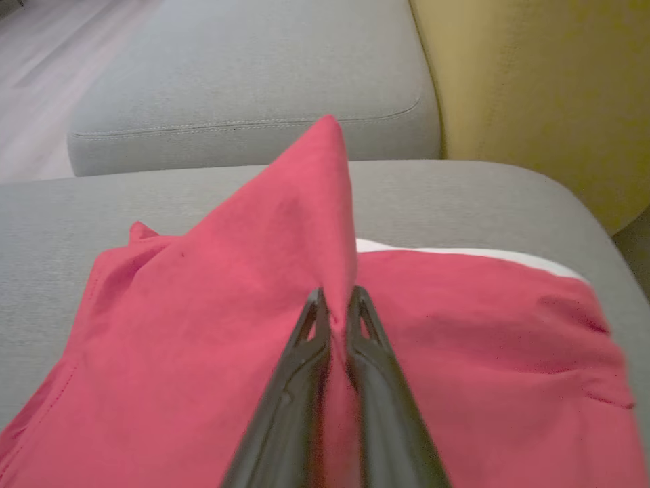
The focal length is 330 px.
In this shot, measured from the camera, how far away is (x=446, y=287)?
176mm

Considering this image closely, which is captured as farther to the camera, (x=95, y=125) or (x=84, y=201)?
(x=95, y=125)

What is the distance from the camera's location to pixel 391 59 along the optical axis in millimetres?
533

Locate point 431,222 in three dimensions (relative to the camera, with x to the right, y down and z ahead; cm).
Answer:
(9.0, -1.8, 28.0)

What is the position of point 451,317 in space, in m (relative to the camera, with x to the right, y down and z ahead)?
(0.063, 0.037, 0.162)

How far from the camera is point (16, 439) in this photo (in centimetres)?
17.6

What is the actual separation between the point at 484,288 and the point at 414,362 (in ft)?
0.184

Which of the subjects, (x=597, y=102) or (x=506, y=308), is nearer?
(x=506, y=308)

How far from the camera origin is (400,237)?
0.266m

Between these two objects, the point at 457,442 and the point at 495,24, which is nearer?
the point at 457,442

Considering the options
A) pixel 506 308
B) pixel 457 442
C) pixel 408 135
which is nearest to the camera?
pixel 457 442

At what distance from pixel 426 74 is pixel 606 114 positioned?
0.835 ft

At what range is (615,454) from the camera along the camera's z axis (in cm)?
13.6

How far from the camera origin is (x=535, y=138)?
376 mm

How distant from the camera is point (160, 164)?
470 millimetres

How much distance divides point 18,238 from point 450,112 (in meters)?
0.489

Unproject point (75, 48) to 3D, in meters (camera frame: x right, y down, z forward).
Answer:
(-1.208, -0.946, 1.666)

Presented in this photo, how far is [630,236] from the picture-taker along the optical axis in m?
0.496

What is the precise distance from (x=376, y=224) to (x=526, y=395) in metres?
0.163

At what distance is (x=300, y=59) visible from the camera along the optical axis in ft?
1.709

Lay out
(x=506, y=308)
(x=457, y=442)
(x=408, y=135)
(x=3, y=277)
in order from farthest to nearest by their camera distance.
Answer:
(x=408, y=135)
(x=3, y=277)
(x=506, y=308)
(x=457, y=442)

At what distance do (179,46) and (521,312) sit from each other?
2.123 ft

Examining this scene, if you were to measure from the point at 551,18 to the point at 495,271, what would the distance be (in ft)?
0.860
